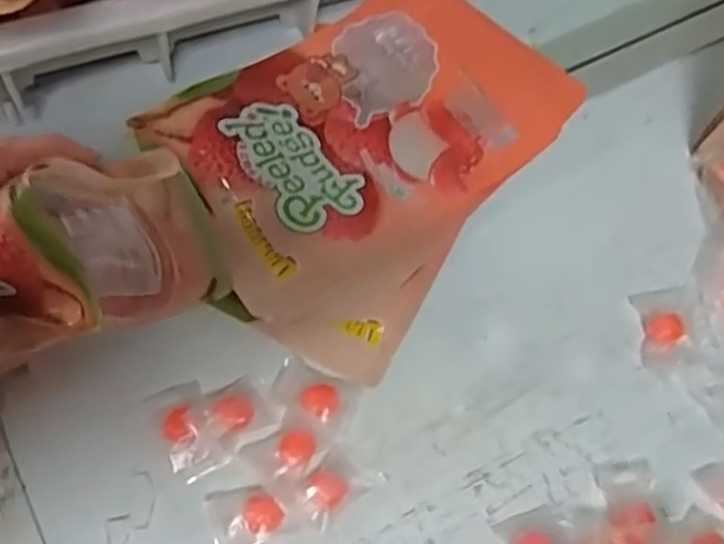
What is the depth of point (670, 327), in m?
0.413
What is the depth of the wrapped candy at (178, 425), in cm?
39.0
